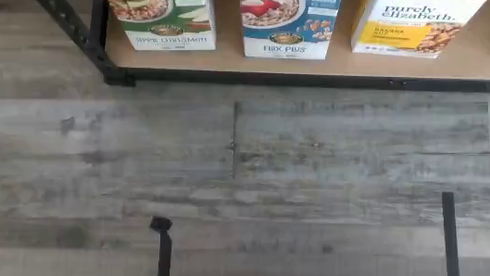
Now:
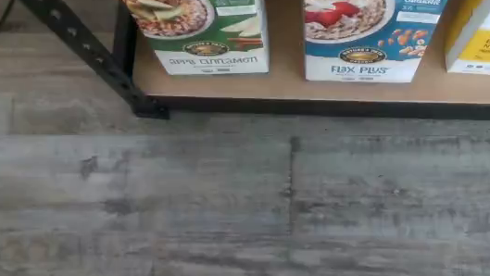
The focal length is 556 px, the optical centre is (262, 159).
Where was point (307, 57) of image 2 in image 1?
[245, 39]
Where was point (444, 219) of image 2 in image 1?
[351, 166]
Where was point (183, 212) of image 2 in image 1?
[148, 162]
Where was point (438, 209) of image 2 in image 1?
[347, 158]
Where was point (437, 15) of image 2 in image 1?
[336, 10]
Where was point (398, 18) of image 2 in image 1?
[309, 12]
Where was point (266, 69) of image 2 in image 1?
[213, 47]
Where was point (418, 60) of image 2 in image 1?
[327, 42]
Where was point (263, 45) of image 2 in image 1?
[211, 29]
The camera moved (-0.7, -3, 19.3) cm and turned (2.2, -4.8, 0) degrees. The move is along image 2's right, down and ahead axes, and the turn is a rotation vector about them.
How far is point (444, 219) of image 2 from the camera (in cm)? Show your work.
Same point in image 1: (351, 166)
Lens distortion: small
Corrected for the turn = (351, 166) rotated by (-2.2, 4.8, 0) degrees = (400, 188)
Parallax in x = 400 - 444 = -44 px
Pixels from centre = 400 - 262 = 138 px
Depth = (focal length · move right - pixels from centre · move ahead) / parallax = (556 · (-0.7) - 138 · 19.3) / (-44) = (-389.2 - 2663.4) / (-44) = -3052.6 / (-44) = 69.4 cm
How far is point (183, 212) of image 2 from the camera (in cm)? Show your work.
Same point in image 1: (148, 162)
Lens distortion: small
Corrected for the turn = (148, 162) rotated by (-2.2, 4.8, 0) degrees = (196, 183)
Parallax in y = 183 - 212 = -29 px
Pixels from centre = 183 - 159 = 24 px
Depth = (focal length · move down - pixels from centre · move ahead) / parallax = (556 · (-3) - 24 · 19.3) / (-29) = (-1668 - 463.2) / (-29) = -2131.2 / (-29) = 73.5 cm
